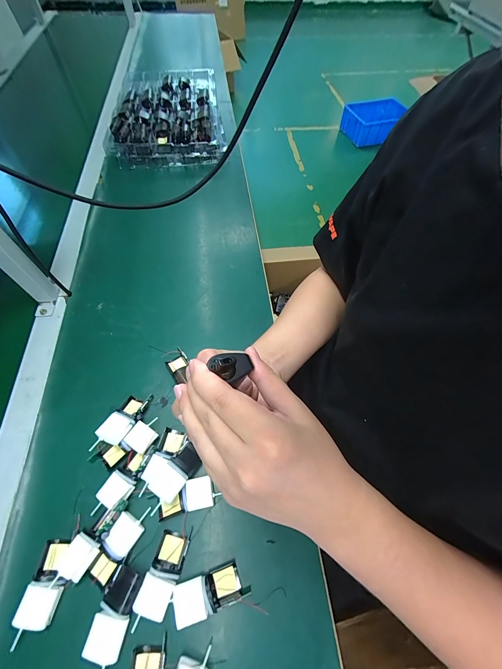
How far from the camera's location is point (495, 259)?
17.3 cm

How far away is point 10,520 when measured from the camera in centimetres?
35.5

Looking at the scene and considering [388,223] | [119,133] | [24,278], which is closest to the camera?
[388,223]

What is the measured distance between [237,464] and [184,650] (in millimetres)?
303

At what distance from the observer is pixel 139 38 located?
126.6cm

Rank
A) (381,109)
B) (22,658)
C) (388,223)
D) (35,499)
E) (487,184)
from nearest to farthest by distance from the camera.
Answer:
(487,184)
(388,223)
(22,658)
(35,499)
(381,109)

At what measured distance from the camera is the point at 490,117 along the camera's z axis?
184 mm

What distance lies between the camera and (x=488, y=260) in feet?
0.579

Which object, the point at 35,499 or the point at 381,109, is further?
the point at 381,109

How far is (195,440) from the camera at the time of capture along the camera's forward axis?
0.203 metres

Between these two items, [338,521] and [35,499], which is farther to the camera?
[35,499]

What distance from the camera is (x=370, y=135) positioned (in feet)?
6.553

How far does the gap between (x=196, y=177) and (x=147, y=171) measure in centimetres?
13.5

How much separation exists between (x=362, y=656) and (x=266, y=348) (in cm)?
39.6

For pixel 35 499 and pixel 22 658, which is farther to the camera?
pixel 35 499

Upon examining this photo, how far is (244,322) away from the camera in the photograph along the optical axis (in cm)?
51.9

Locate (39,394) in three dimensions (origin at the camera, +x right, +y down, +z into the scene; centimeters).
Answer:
(-34.2, 9.7, 44.2)

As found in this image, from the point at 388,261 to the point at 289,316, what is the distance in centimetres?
16.9

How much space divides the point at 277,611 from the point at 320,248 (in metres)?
0.482

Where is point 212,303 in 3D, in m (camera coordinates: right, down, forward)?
(-0.076, -0.061, 0.534)

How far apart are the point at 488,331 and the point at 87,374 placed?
0.521 meters

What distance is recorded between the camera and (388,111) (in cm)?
204.3

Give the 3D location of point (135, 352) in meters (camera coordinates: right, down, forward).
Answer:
(-0.207, 0.033, 0.487)
